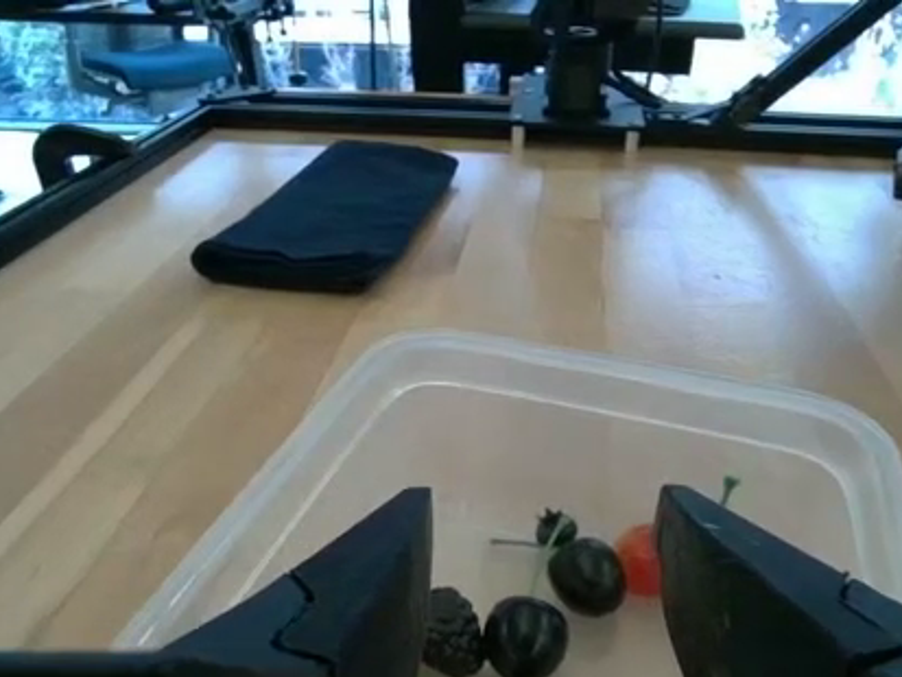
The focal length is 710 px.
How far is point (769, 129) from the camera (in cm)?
66.5
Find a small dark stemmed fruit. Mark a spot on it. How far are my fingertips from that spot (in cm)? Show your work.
Where the fingertips would meet: pixel (550, 523), depth ≈ 11.0 cm
Small dark stemmed fruit: pixel (582, 568), depth ≈ 23.7 cm
Forward = object depth - fingertip depth = 23.7 - 11.0 = 12.7 cm
Right of the fingertips ≈ 2.2 cm
Down from the fingertips ≈ 3.8 cm
Total distance = sqrt(forward^2 + right^2 + down^2) = sqrt(12.7^2 + 2.2^2 + 3.8^2) = 13.4 cm
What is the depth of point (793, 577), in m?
0.073
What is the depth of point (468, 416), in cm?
26.7
